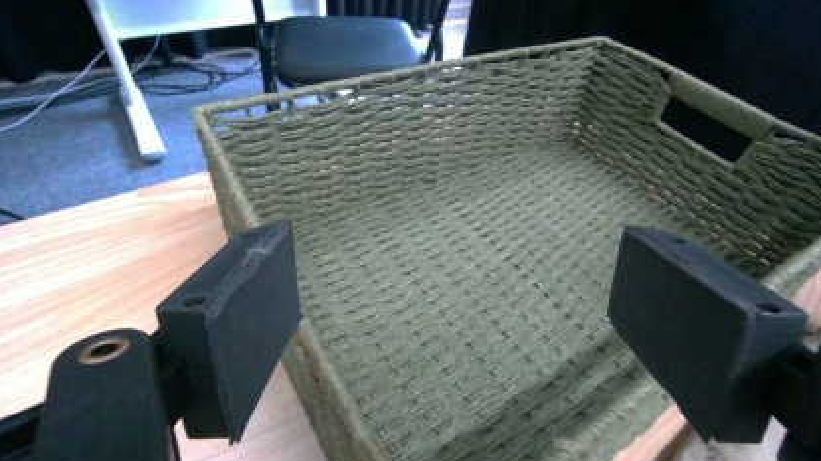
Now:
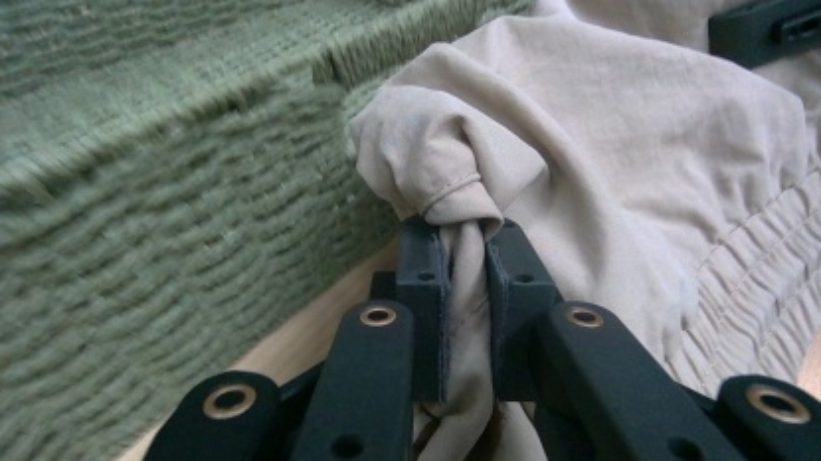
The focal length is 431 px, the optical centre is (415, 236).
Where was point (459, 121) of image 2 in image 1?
out of view
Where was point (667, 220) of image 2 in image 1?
out of view
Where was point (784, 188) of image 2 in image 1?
out of view
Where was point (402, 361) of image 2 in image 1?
on the gripper
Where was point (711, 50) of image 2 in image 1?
out of view
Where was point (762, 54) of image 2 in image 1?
out of view
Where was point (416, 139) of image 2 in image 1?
out of view
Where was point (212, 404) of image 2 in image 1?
on the gripper
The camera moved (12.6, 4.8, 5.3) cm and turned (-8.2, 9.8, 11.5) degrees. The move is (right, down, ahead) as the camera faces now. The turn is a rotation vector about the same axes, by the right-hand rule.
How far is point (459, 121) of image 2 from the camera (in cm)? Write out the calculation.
Same point in image 1: out of view, so can't triangulate
Estimated depth ≈ 10.0 cm
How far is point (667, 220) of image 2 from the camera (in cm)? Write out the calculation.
Same point in image 1: out of view, so can't triangulate
Estimated depth ≈ 17.2 cm
